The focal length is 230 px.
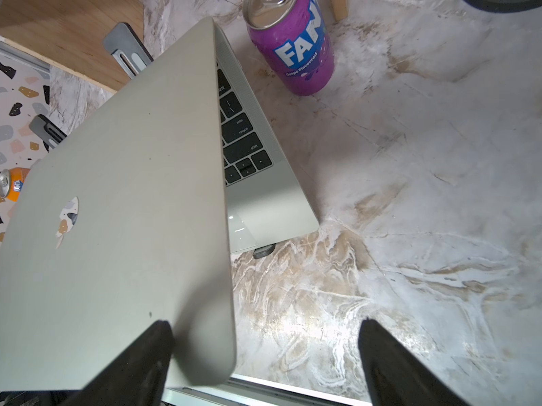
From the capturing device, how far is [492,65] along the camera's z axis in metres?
0.21

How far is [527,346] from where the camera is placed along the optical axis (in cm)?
19.5

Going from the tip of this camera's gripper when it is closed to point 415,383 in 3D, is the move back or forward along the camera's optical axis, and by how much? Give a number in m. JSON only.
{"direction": "back", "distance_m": 0.032}

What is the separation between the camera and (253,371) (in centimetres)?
30.4

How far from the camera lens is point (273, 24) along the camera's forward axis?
188 mm

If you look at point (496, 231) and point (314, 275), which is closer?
point (496, 231)

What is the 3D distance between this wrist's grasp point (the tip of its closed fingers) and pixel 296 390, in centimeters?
24.8

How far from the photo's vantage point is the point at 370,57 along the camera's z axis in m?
0.26

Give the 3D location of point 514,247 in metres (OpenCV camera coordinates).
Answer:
(0.212, 0.036, 0.202)

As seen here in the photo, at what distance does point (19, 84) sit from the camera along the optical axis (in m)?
0.62

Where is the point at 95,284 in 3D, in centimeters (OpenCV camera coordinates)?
(-10.6, 4.6, 13.6)

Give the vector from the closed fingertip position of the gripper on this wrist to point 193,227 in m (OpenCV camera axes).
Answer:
(-0.036, -0.039, 0.011)

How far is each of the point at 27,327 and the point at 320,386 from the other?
28.3 centimetres

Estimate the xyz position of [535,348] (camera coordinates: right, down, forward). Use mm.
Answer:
(219, 112, 193)

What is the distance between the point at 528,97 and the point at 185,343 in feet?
1.04

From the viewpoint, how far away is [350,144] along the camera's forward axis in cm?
26.7

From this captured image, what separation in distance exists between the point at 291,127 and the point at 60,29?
37.1cm

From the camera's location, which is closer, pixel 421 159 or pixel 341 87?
pixel 421 159

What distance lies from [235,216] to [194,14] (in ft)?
1.14

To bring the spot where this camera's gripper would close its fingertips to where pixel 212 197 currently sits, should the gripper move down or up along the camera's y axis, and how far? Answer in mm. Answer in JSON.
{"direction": "up", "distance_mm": 53}

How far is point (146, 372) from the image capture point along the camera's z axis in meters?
0.08

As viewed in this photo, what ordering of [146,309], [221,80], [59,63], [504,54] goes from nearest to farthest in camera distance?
[146,309] < [221,80] < [504,54] < [59,63]

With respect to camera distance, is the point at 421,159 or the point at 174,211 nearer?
the point at 174,211

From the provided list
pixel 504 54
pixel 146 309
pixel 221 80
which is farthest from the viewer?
pixel 504 54

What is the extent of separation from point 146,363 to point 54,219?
0.20 metres

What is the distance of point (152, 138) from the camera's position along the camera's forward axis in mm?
149

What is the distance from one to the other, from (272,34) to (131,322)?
0.22 metres
